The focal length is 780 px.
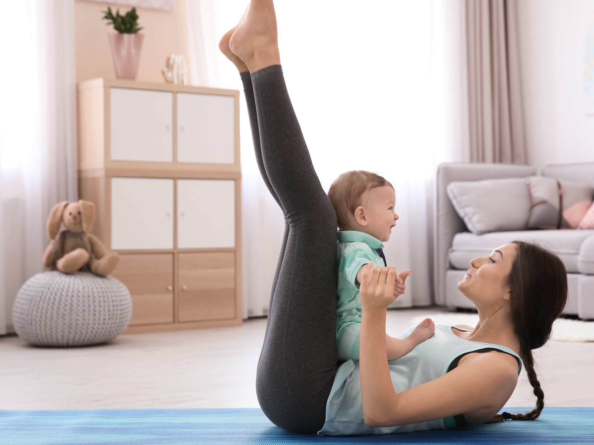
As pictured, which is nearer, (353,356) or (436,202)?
(353,356)

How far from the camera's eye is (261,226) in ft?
14.3

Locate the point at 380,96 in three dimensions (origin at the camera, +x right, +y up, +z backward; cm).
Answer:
(52, 78, -483)

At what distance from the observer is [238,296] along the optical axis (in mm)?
3938

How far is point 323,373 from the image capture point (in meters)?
1.53

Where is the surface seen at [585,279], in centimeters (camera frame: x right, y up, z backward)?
(140, -28, -373)

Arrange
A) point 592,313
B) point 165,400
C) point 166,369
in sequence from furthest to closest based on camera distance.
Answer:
point 592,313 > point 166,369 > point 165,400

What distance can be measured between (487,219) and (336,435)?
2.96 meters

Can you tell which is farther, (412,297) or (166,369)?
(412,297)

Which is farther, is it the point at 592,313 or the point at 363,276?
the point at 592,313

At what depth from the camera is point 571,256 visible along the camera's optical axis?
3.84 meters

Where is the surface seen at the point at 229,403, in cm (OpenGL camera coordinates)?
(-18, -49, -212)

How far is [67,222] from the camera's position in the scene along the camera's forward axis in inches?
133

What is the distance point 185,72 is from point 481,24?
2.26 metres

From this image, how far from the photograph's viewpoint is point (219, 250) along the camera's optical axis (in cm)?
388

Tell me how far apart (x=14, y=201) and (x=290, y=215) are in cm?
254

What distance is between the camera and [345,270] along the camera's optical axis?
150 cm

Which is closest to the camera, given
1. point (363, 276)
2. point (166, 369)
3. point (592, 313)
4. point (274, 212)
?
point (363, 276)

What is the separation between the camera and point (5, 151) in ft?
12.1

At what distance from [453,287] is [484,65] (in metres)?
1.63

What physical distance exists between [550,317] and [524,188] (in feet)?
10.1

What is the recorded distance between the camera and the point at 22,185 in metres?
3.72

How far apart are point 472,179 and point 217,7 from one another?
5.92ft
